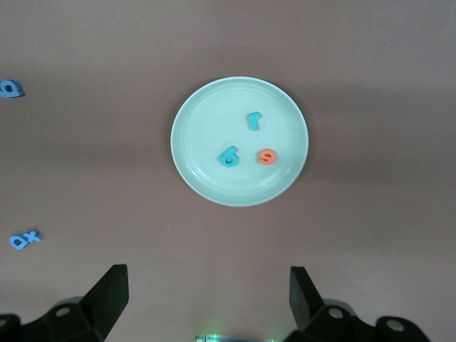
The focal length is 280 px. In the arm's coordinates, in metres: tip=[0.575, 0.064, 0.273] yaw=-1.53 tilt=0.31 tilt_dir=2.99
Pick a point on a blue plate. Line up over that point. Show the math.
Blue plate: at (217, 120)
Going straight down, the gripper lands at: (231, 136)
Gap right in the picture ≈ -0.020 m
Gap up in the picture ≈ 0.025 m
Picture right, in the arm's axes = (cos(yaw), sin(yaw)) = (cos(-1.53), sin(-1.53)) = (0.041, -0.999)
Picture up, in the arm's axes = (-sin(yaw), cos(yaw)) = (0.999, 0.041)
Move = gap right * picture right + gap up * picture up = -0.020 * (0.041, -0.999) + 0.025 * (0.999, 0.041) = (0.024, 0.021) m
Target = tip + move = (0.575, 0.064) + (0.024, 0.021) = (0.599, 0.085) m
Length of the move = sqrt(0.024^2 + 0.021^2) = 0.032 m
Lined up before the move (within 0.02 m)? 0.032 >= 0.02, so no
